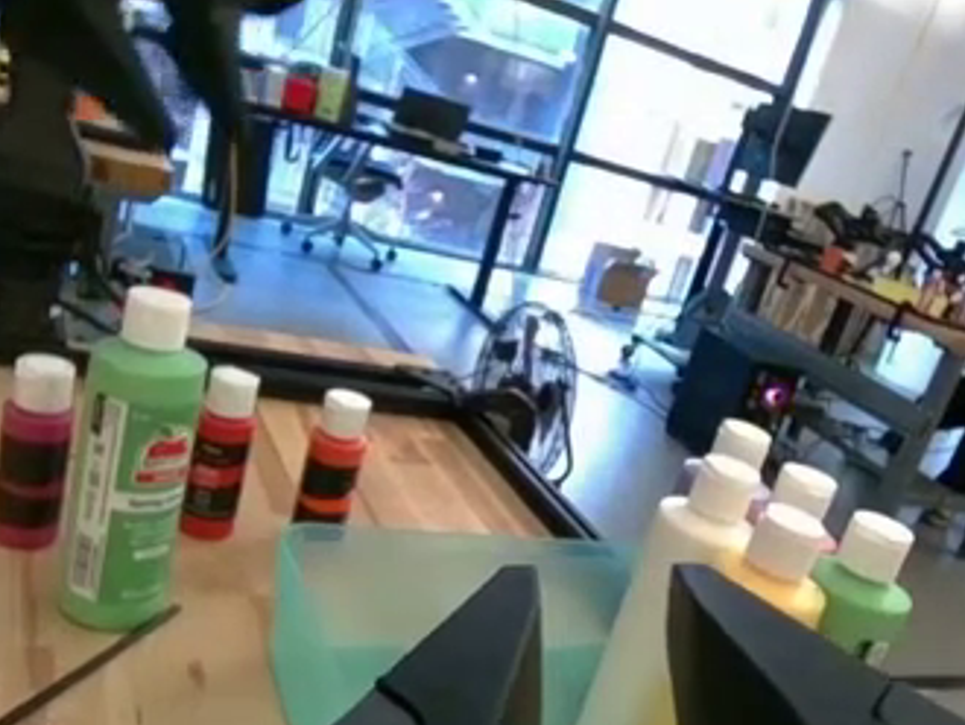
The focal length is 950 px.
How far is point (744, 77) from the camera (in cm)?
506.0
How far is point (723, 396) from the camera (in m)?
3.612
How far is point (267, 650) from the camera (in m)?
0.480
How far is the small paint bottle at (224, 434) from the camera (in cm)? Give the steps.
Actual size ≈ 10.3 cm
Endpoints: (204, 539), (238, 370)
Size in the image = √((238 − 204)² + (539 − 370)²) = 172 px
Depth = focal length × actual size ÷ size in the image = 950 × 10.3 ÷ 172 = 56.9 cm
